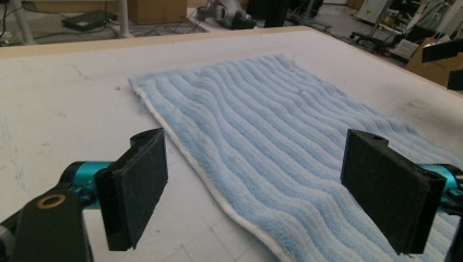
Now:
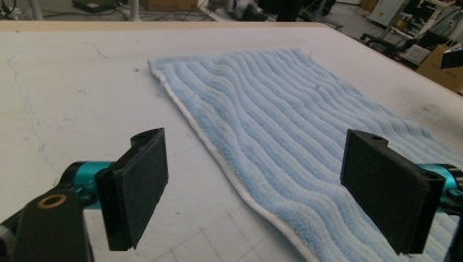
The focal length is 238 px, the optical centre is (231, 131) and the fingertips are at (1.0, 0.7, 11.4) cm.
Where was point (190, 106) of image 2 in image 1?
[171, 121]
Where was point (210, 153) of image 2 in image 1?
[191, 167]
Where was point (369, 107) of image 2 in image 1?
[353, 107]
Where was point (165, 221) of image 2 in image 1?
[145, 240]
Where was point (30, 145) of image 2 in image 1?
[6, 174]
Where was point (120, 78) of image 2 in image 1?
[101, 97]
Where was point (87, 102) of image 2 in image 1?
[67, 124]
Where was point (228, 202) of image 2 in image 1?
[210, 216]
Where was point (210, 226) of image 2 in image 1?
[191, 242]
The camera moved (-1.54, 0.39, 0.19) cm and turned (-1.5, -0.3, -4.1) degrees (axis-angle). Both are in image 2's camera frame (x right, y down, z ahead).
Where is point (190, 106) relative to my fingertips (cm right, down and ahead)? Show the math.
In image 1: (171, 121)
Lens distortion: small
With the camera's turn undone = (171, 121) rotated by (1.5, 0.3, 4.1) degrees = (173, 111)
Shift in x = 173 - 190 = -17 px
Pixels from centre = 173 - 231 = -58 px
Depth = (focal length * move right - pixels from centre * move ahead) / shift = (238 * (-1.54) - (-58) * 0.19) / (-17) = (-366.52 - (-11.02)) / (-17) = -355.5 / (-17) = 20.9 cm
Right of the camera = (x - centre x) * depth / focal length = (190 - 231) * 20.9 / 238 = -3.6 cm
Down from the camera = (y - centre y) * depth / focal length = (106 - 131) * 20.9 / 238 = -2.2 cm
Offset = (right, down, depth) - fingertips = (-3.6, -2.2, 20.9) - (1.0, 0.7, 11.4) = (-4.6, -2.9, 9.5) cm
Between the fingers? no
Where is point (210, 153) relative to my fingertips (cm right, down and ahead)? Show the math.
In image 1: (191, 167)
Lens distortion: small
With the camera's turn undone = (191, 167) rotated by (1.5, 0.3, 4.1) degrees = (190, 158)
Shift in x = 190 - 210 = -20 px
Pixels from centre = 190 - 231 = -41 px
Depth = (focal length * move right - pixels from centre * move ahead) / shift = (238 * (-1.54) - (-41) * 0.19) / (-20) = (-366.52 - (-7.79)) / (-20) = -358.73 / (-20) = 17.9 cm
Right of the camera = (x - centre x) * depth / focal length = (210 - 231) * 17.9 / 238 = -1.6 cm
Down from the camera = (y - centre y) * depth / focal length = (153 - 131) * 17.9 / 238 = 1.7 cm
Offset = (right, down, depth) - fingertips = (-1.6, 1.7, 17.9) - (1.0, 0.7, 11.4) = (-2.6, 1.0, 6.5) cm
Between the fingers? no
